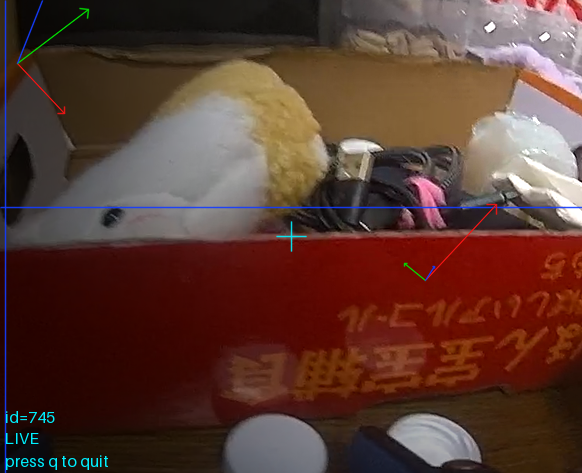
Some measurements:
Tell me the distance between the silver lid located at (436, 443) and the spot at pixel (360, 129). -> 23.5 centimetres
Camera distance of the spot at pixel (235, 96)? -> 18.7 centimetres
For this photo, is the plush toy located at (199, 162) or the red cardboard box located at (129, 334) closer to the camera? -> the red cardboard box
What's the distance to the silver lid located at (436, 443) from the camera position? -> 16.3 centimetres
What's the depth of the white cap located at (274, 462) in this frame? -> 15.2 centimetres
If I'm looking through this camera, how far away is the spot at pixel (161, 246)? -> 13.0 centimetres
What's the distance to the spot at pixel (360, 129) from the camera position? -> 36.1 centimetres
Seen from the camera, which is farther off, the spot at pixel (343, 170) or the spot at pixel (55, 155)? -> the spot at pixel (55, 155)
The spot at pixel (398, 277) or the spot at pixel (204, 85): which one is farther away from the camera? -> the spot at pixel (204, 85)
